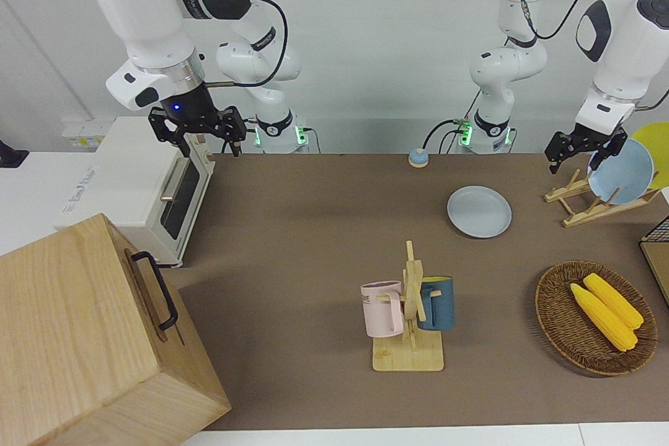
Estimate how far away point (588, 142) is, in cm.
76.4
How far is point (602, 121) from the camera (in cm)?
64.6
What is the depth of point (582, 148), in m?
0.763
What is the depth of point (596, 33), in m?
0.634
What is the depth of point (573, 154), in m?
0.778
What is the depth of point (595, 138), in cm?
72.5
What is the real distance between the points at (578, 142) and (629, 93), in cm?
14.0
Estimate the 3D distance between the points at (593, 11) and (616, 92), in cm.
14.4
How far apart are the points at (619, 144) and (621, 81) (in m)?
0.190
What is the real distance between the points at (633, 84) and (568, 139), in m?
0.156
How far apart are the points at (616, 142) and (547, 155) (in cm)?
13.5
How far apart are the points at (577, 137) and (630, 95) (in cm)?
12.7
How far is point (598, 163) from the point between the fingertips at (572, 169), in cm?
5.0
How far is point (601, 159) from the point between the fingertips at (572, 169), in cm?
5.9
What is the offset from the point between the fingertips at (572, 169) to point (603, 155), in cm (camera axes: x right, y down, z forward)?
4.5, -2.3, -4.3
